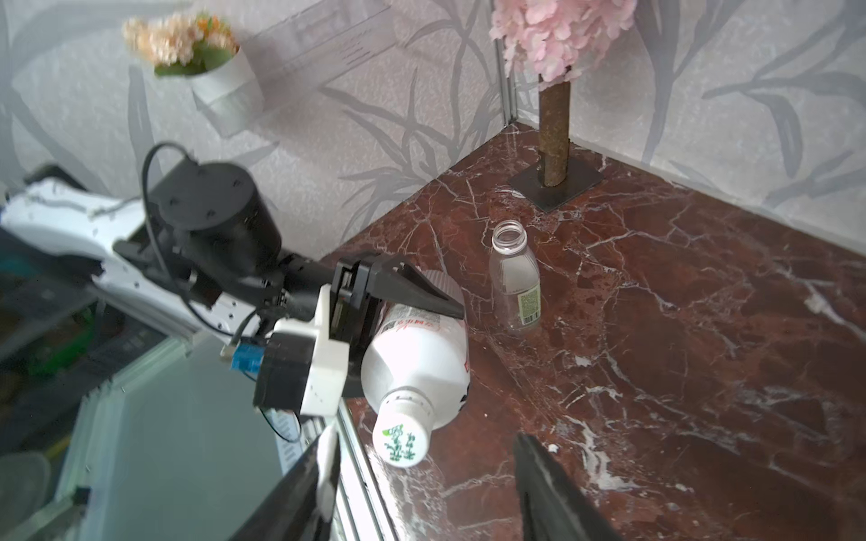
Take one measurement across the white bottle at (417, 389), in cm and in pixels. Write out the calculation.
Real size ~ 7.0 cm
Endpoints: (360, 375), (464, 402)
Size in pixels = sqrt((464 - 360)**2 + (402 - 375)**2) = 107 px
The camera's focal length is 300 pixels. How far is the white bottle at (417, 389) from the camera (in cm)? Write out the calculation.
Depth = focal length * real size / size in pixels = 300 * 7.0 / 107 = 19.6 cm
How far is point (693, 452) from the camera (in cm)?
35.0
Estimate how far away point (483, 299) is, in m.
0.56
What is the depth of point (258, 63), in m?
0.56
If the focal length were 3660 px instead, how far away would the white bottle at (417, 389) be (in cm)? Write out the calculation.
Depth = focal length * real size / size in pixels = 3660 * 7.0 / 107 = 239.4 cm
